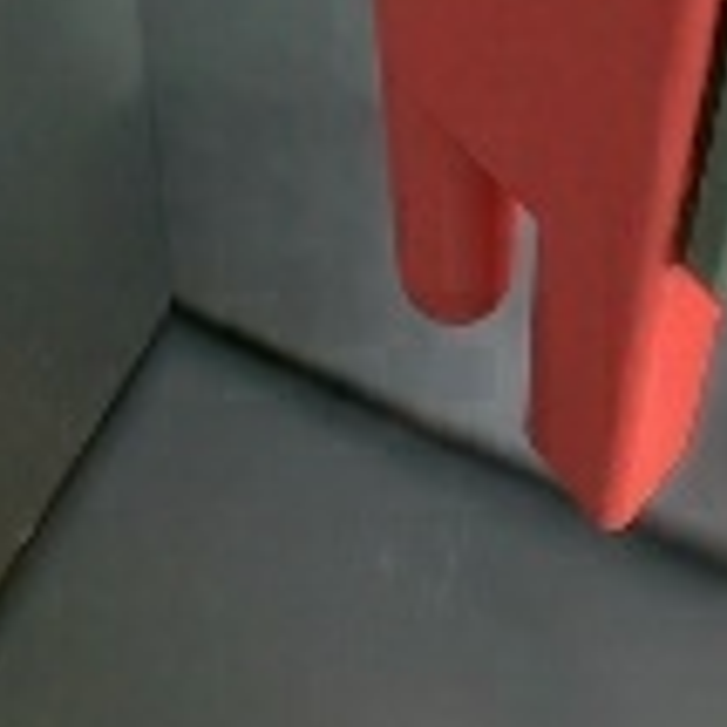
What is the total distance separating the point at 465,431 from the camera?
16.66 inches

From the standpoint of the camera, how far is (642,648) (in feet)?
1.27

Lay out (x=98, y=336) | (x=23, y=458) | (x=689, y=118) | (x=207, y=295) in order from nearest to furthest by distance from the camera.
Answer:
1. (x=689, y=118)
2. (x=23, y=458)
3. (x=98, y=336)
4. (x=207, y=295)

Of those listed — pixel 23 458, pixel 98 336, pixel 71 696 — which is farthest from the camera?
pixel 98 336

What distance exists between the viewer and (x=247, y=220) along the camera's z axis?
1.435 feet

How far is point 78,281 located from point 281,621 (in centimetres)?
11.8

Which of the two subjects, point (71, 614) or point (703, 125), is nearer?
point (703, 125)

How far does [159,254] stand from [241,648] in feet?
0.44

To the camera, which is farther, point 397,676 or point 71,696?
point 397,676

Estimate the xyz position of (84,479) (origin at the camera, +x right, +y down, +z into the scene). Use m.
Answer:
(-0.096, 0.029, 0.385)

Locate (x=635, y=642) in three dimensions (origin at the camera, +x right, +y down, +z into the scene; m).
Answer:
(0.100, 0.076, 0.390)

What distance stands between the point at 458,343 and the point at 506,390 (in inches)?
0.93

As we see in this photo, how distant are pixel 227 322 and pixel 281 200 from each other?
43 millimetres

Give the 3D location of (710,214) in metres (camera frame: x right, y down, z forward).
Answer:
(0.040, -0.013, 0.119)

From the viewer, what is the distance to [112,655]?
0.35 m

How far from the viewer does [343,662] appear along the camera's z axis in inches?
14.21

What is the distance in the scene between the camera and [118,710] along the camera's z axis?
0.34 metres

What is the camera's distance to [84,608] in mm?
355

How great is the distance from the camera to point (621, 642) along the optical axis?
15.31 inches

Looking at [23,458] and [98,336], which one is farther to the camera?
[98,336]

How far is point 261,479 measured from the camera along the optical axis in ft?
1.32

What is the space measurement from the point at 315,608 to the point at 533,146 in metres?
0.25

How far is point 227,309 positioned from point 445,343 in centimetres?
8.8
